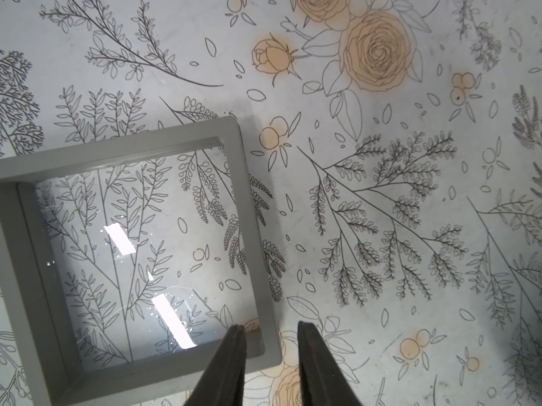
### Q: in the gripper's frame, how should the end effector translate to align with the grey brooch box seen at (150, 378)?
left: 0.057 m; down: 0.032 m

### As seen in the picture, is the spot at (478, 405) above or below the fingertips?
below

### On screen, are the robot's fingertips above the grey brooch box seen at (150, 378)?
yes

